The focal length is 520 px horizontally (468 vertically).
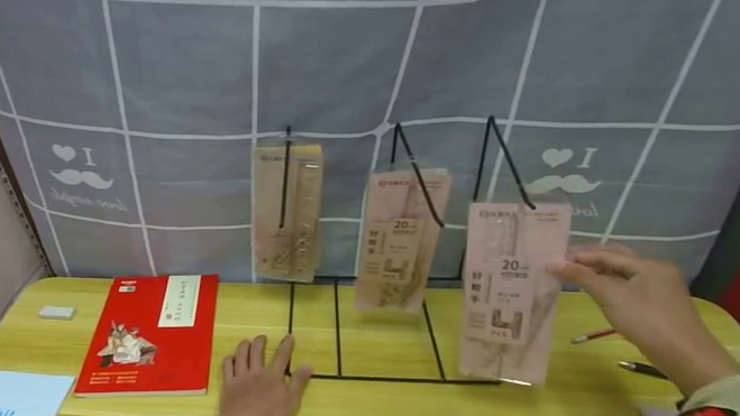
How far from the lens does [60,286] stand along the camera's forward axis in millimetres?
743

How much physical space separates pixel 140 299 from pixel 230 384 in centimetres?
23.7

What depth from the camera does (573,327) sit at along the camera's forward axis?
754 mm

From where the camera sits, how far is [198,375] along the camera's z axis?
1.986 feet

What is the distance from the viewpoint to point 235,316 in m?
0.703

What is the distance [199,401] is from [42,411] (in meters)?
0.190

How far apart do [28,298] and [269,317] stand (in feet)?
1.274

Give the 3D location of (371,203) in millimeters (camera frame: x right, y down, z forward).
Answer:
(1, -5, 600)

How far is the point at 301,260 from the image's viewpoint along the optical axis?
690 millimetres

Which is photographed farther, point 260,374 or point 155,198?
point 155,198

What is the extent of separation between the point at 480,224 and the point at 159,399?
423mm

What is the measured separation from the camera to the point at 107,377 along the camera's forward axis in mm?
586

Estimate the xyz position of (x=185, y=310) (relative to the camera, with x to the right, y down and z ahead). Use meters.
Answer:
(-0.257, 0.161, 0.700)

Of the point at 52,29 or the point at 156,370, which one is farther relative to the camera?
the point at 156,370

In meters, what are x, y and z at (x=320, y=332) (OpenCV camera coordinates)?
(-0.064, 0.186, 0.695)

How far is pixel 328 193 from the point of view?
0.766m

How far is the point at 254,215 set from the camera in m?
0.673

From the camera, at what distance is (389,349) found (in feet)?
2.248

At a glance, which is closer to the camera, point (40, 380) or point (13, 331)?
point (40, 380)

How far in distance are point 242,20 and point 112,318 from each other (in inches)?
18.43

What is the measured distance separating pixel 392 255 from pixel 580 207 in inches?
11.01
